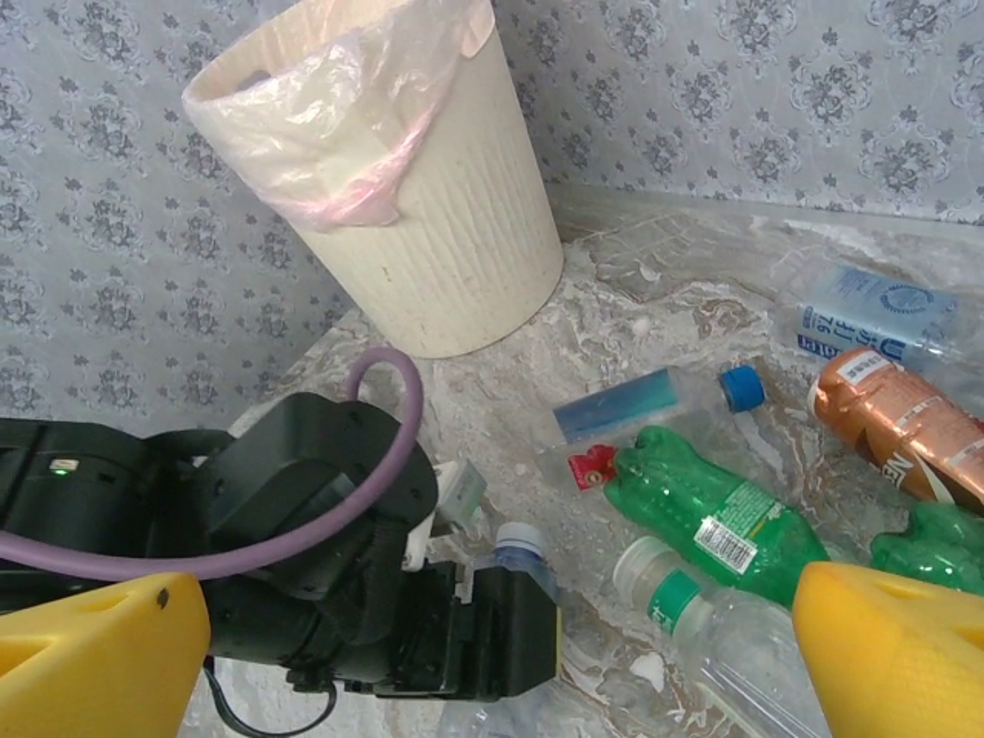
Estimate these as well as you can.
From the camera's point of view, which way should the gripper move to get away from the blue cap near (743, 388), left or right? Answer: Left
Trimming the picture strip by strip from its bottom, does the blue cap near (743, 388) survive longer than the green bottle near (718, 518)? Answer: Yes
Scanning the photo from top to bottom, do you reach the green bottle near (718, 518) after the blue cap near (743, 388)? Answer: Yes
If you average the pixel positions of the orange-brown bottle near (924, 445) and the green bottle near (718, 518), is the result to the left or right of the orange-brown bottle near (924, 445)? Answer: Left
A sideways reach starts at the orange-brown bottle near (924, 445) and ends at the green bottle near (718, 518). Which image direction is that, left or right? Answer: Left
